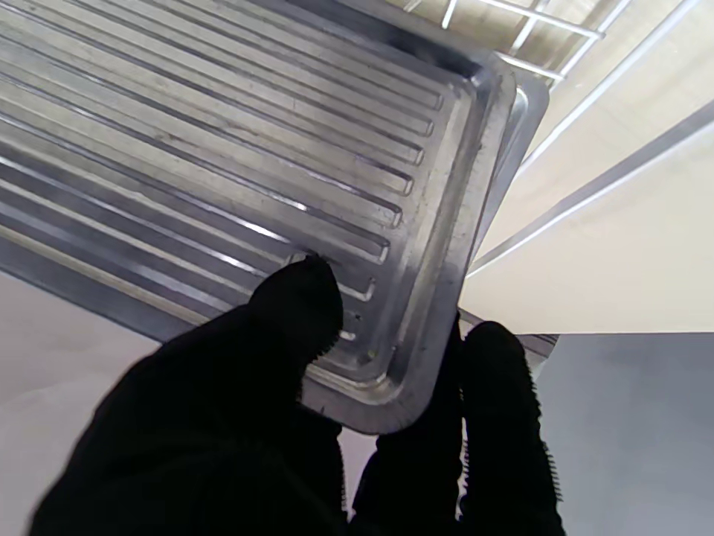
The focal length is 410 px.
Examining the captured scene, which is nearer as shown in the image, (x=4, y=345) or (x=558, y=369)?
(x=4, y=345)

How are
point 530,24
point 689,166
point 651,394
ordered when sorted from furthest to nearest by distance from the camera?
point 651,394 → point 689,166 → point 530,24

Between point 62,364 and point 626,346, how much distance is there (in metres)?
0.914

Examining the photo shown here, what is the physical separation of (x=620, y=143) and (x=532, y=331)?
0.397m

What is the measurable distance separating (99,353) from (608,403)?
82.6 centimetres

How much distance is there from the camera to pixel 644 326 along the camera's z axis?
0.489 metres

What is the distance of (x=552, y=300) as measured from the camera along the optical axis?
20.22 inches

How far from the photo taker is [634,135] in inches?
10.52

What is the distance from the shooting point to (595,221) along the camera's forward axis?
35.6 cm

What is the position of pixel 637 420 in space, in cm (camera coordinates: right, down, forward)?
(47.1, 25.8, 73.4)

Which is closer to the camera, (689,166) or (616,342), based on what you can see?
(689,166)

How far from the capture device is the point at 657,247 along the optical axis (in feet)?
1.172

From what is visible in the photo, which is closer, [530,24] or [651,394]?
[530,24]

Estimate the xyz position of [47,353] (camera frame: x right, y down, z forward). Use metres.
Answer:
(-0.352, 0.098, 0.423)

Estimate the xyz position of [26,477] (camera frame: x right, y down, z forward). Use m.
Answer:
(-0.356, 0.226, 0.393)

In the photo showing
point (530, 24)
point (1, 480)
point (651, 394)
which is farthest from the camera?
point (651, 394)

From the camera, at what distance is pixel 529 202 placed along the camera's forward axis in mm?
366

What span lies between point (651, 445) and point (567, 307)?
0.375 m

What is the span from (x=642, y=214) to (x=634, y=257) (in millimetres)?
66

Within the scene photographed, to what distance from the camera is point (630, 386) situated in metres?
0.767

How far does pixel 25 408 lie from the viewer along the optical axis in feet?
1.327

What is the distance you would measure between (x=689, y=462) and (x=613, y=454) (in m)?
0.096

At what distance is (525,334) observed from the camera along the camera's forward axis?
646 millimetres
